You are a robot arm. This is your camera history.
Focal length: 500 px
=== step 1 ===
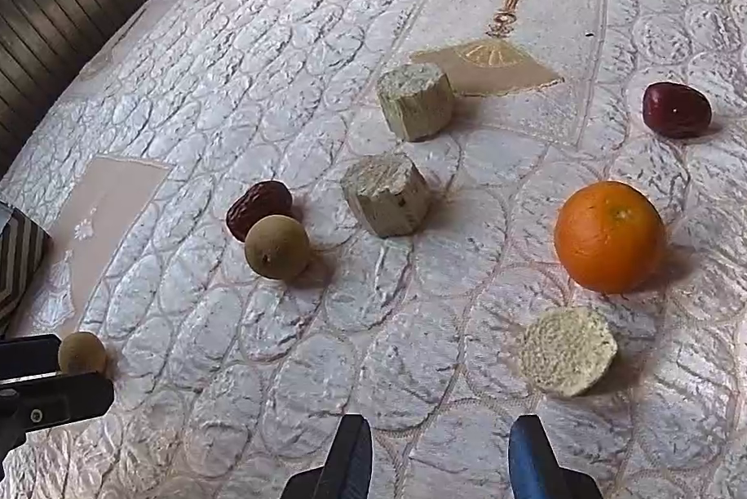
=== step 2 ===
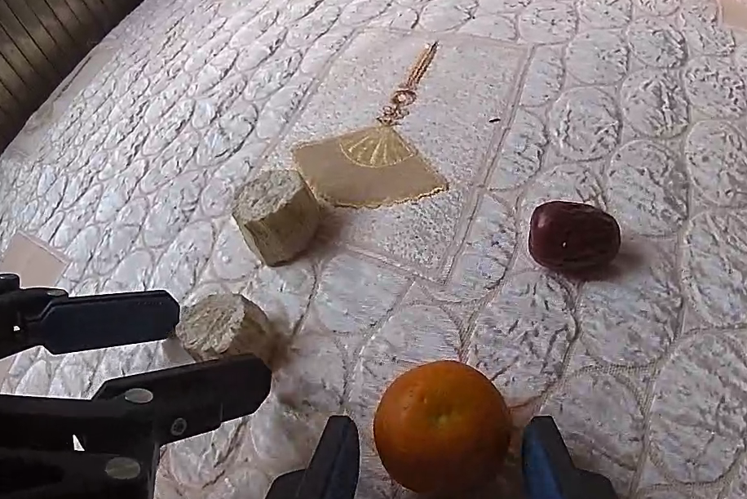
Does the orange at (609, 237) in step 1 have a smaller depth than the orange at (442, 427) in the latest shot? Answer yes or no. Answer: no
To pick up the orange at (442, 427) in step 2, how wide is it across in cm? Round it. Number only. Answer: 3
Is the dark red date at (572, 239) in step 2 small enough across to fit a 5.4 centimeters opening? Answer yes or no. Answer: yes
